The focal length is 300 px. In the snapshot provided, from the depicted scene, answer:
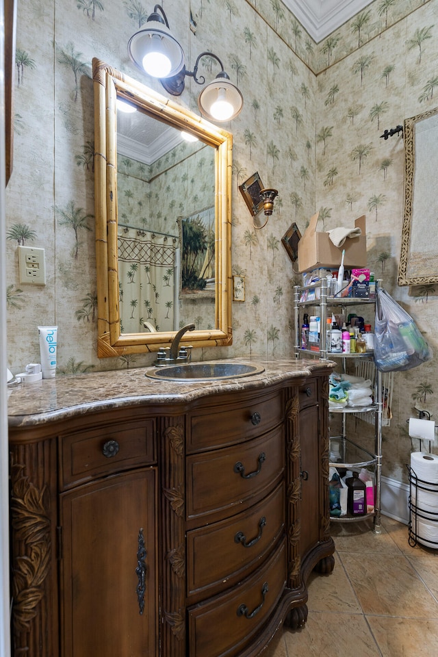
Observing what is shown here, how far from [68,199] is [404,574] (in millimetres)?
2186

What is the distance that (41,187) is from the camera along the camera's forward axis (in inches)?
39.8

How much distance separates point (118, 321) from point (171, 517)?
71cm

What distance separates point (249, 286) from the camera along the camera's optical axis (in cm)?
176

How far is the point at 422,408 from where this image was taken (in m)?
1.77

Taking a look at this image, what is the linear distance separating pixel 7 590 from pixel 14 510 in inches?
5.8

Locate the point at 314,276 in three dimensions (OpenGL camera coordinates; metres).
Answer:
(0.58, 0.32, -1.81)

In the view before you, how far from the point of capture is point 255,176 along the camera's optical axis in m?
1.76

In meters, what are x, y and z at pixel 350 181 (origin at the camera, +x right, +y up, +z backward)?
(0.91, 1.02, -2.08)

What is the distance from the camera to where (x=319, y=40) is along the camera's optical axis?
7.28 ft

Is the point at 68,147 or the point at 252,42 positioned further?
the point at 252,42

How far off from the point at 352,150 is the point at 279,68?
0.71 m

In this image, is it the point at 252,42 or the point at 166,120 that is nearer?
the point at 166,120

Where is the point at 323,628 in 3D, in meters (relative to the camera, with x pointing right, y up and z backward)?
(0.40, -1.16, -1.16)

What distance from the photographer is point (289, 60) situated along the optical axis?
2.01 meters

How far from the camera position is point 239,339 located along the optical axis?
1697 millimetres

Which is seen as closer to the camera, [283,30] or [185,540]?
[185,540]

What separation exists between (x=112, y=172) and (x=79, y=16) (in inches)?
21.7

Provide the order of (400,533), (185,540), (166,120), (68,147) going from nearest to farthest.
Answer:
(185,540) < (68,147) < (166,120) < (400,533)

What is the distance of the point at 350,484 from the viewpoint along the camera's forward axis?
68.5 inches

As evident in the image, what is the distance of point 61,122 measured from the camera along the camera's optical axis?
105cm

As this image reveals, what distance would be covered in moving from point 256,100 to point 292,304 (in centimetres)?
125

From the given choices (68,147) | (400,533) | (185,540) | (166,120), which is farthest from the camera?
(400,533)
